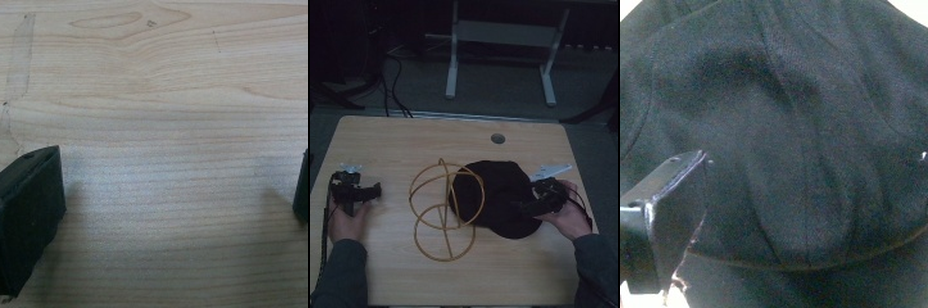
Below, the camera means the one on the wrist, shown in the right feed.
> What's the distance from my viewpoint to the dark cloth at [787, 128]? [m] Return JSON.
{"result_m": 0.129}
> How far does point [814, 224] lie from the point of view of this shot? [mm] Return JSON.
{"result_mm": 112}
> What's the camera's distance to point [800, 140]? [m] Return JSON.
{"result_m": 0.126}
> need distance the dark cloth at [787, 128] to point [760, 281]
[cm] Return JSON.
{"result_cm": 7.5}
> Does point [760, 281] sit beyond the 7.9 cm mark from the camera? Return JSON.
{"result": true}
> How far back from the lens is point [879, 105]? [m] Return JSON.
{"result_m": 0.136}
